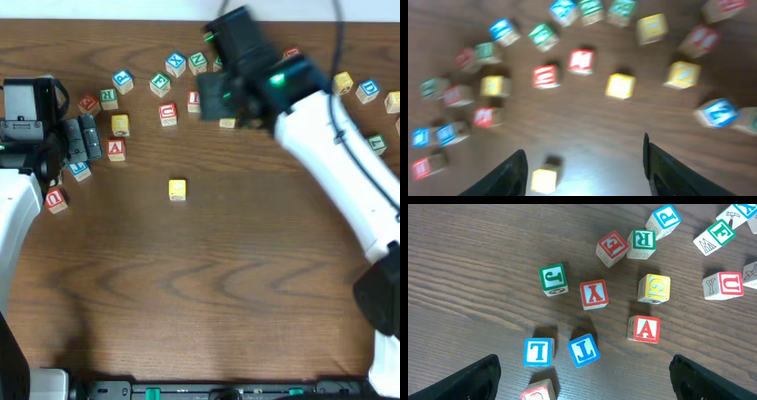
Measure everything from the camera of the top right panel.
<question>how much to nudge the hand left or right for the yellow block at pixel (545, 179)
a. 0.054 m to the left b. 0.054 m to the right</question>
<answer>a</answer>
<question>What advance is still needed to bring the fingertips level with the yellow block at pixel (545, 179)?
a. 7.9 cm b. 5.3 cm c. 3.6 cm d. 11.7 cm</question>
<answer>d</answer>
